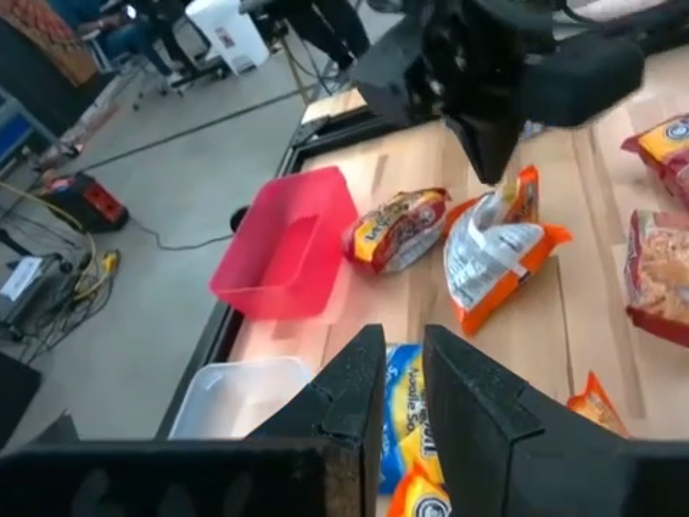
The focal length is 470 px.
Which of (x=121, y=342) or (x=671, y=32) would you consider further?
(x=121, y=342)

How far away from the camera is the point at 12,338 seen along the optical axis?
2795 millimetres

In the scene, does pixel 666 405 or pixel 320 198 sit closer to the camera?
pixel 666 405

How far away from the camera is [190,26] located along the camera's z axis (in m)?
4.70

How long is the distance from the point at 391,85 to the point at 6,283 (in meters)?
3.62

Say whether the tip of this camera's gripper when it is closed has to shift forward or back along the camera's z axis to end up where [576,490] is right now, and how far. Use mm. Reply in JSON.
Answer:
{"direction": "back", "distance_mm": 66}

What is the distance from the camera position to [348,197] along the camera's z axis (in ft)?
1.86

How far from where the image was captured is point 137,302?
2.54m

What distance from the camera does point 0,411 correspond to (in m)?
2.23

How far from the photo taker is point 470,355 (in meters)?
0.09

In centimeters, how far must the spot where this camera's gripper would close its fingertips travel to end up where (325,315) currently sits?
40.1

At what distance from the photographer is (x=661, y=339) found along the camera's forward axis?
326 mm

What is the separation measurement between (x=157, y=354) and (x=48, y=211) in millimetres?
2153

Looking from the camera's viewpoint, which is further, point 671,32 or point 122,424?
point 122,424

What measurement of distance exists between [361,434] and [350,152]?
66.5 cm

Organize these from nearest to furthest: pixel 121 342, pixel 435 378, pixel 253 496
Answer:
pixel 253 496
pixel 435 378
pixel 121 342

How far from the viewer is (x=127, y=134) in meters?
4.69

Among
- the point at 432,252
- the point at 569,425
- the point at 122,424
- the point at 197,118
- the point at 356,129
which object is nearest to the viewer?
the point at 569,425

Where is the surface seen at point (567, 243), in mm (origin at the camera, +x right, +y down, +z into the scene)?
(204, -14, 417)

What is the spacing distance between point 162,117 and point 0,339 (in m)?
2.49

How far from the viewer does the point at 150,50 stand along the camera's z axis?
4.59m

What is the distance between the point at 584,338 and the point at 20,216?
4203mm

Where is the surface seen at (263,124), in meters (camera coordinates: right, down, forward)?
(-0.571, -0.949, 3.315)

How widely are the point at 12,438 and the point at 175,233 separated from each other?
4.288ft

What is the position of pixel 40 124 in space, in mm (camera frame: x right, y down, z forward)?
(-2923, -1294, 4558)

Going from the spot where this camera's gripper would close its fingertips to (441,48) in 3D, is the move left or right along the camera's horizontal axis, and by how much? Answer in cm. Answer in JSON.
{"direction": "right", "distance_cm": 3.8}

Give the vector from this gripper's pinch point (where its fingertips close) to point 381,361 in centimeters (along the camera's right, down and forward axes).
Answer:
(-0.7, -0.1, -2.3)
